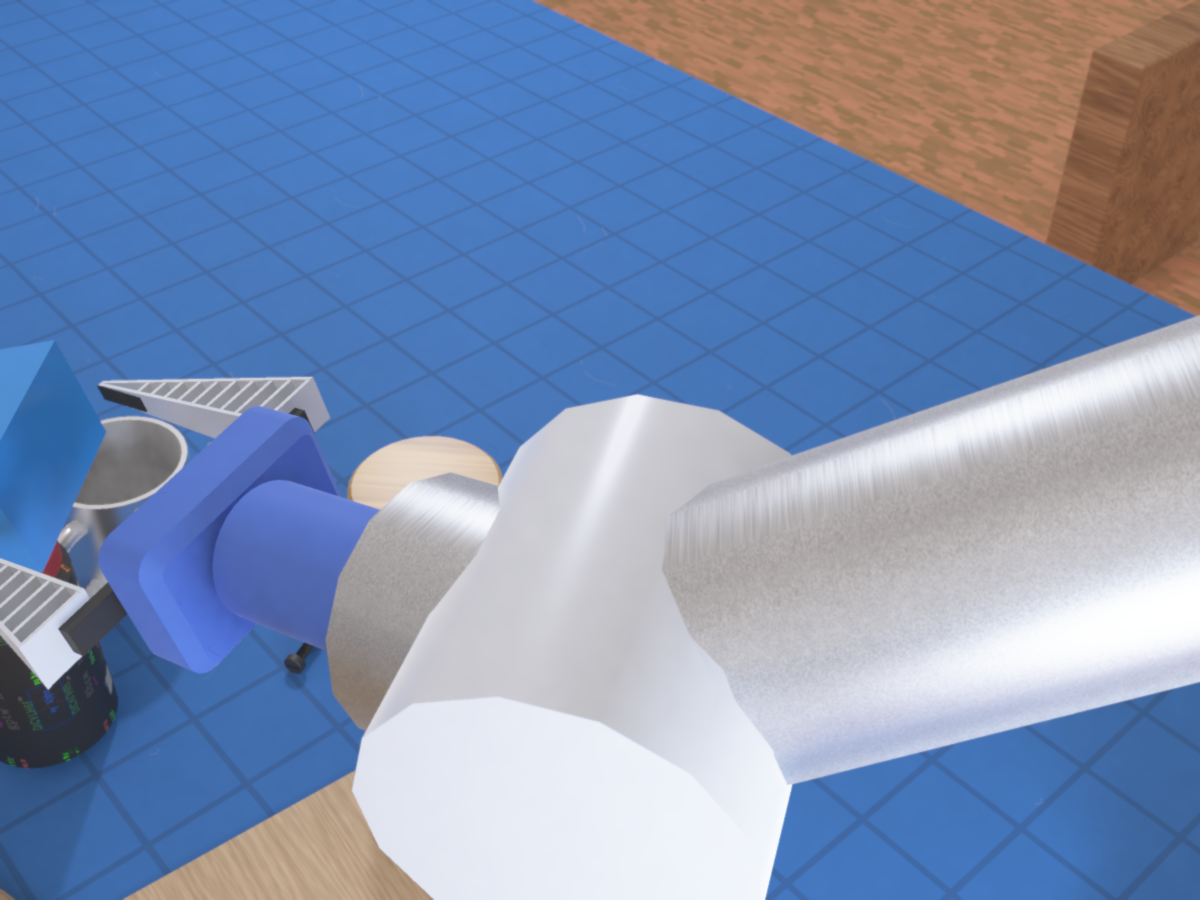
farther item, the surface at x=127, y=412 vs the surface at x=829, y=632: surface at x=127, y=412
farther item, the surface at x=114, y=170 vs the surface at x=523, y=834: surface at x=114, y=170
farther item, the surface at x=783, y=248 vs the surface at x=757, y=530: surface at x=783, y=248
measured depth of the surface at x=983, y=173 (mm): 2893
